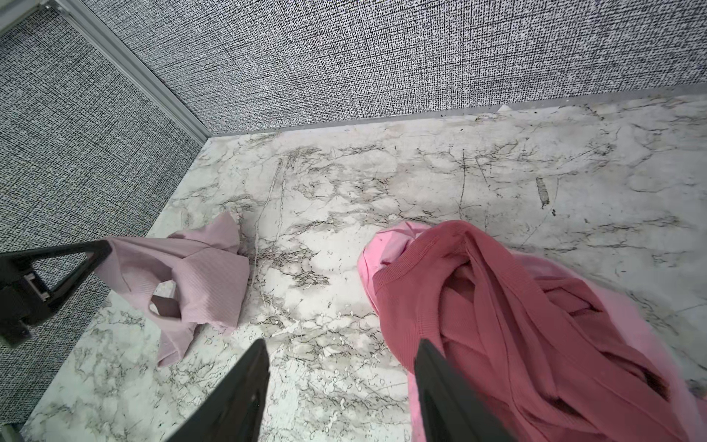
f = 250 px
Question: Which is nearer in depth, the brighter pink garment at (386, 249) or the dark dusty-rose garment at (497, 306)?
(a) the dark dusty-rose garment
(b) the brighter pink garment
Answer: a

Question: Give me the range from the camera to the point at (270, 290).
(a) 62.8 centimeters
(b) 26.7 centimeters
(c) 41.0 centimeters
Answer: c

Question: By how much does the camera's distance to the point at (171, 210) exceed its distance to the point at (565, 155)?
(a) 15.3 centimeters
(b) 30.4 centimeters
(c) 7.7 centimeters
(d) 60.2 centimeters
Answer: b

